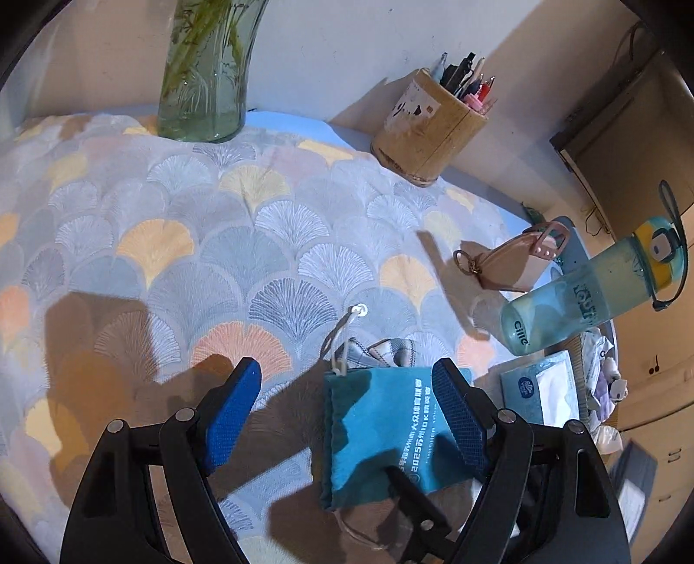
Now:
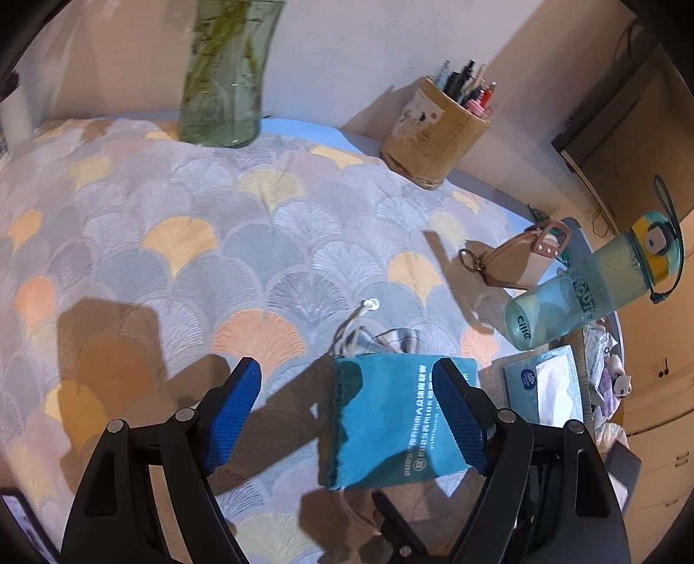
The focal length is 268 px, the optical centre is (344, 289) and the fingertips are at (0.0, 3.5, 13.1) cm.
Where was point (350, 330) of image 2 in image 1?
[339, 342]
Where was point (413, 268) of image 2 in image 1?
[406, 272]
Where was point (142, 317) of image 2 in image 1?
[116, 331]
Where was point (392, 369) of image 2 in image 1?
[385, 384]
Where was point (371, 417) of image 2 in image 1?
[364, 435]
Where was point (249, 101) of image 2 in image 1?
[232, 93]
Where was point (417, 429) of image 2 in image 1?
[410, 443]
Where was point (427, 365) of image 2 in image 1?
[423, 378]
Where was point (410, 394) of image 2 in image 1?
[405, 410]
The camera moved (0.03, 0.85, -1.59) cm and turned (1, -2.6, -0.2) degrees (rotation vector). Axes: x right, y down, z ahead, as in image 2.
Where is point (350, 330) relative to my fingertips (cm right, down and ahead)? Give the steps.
In image 1: (339, 342)
Lens distortion: small
With the camera's turn undone = (339, 342) rotated by (-1, 2.6, 0.2) degrees = (351, 347)
Shift in y = 347 - 330 = 17 px
Pixels from centre = 347 - 289 = 58 px
Depth = (focal length * move down - pixels from centre * move ahead) / shift = (268 * 0.85 - 58 * (-1.59)) / 17 = (227.8 - (-92.22)) / 17 = 320.02 / 17 = 18.8 cm
Right of the camera = (x - centre x) * depth / focal length = (350 - 344) * 18.8 / 268 = 0.4 cm
Down from the camera = (y - centre y) * depth / focal length = (330 - 289) * 18.8 / 268 = 2.9 cm
From the fingertips = (right, down, depth) - fingertips = (0.4, 2.9, 18.8) - (0.0, 3.5, 13.1) = (0.4, -0.6, 5.7) cm
Would closing now pinch that exact spot? no
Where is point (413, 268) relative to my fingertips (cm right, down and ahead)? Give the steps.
In image 1: (406, 272)
Lens distortion: small
With the camera's turn undone = (406, 272) rotated by (-1, 2.6, 0.2) degrees = (419, 277)
Shift in y = 277 - 268 = 9 px, too small to triangulate
Depth by eye: about 23.0 cm
Right of the camera: about 6.1 cm
Down from the camera: about -1.9 cm
From the fingertips = (right, down, depth) - fingertips = (6.1, -1.9, 23.0) - (0.0, 3.5, 13.1) = (6.1, -5.4, 9.9) cm
Would closing now pinch that exact spot? no
